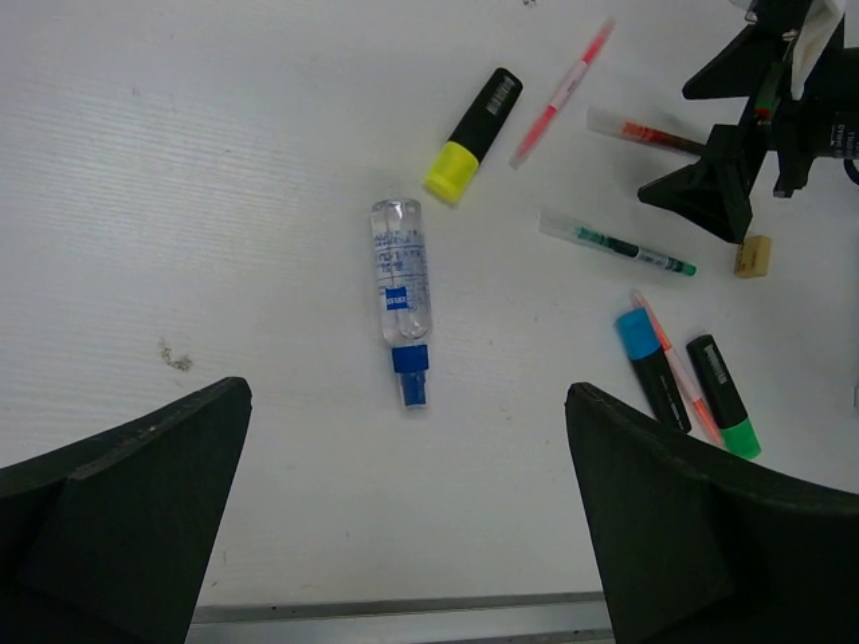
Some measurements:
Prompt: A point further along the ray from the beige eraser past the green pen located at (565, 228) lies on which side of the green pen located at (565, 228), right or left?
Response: left

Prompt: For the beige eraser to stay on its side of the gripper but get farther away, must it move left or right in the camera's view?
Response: right

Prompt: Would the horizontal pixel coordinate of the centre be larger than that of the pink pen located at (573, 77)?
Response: no

